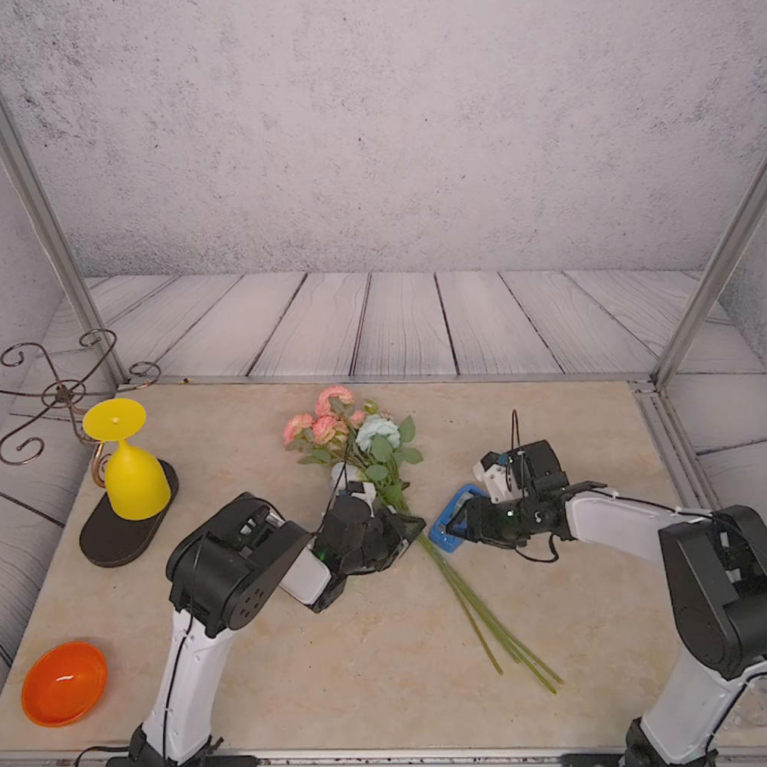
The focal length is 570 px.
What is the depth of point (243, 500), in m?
0.632
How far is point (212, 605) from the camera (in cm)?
55.1
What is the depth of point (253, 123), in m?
0.881
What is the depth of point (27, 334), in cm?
94.3
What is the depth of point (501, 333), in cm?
119.0
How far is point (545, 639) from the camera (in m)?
0.876
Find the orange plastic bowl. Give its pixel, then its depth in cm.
(66, 683), 81.5 cm
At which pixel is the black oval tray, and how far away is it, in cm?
(94, 524), 99.2 cm
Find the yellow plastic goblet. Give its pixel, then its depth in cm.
(137, 487), 78.1 cm
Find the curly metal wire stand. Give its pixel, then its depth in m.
(69, 394), 0.783 m
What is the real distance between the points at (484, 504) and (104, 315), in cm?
82.3
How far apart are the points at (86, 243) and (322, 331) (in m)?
0.463
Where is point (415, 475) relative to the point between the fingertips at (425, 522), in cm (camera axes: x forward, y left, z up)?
9.1, 0.8, 7.2
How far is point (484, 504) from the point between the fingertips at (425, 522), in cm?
14.1
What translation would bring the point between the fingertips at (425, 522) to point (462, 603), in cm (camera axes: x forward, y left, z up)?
-7.7, -5.0, -11.4
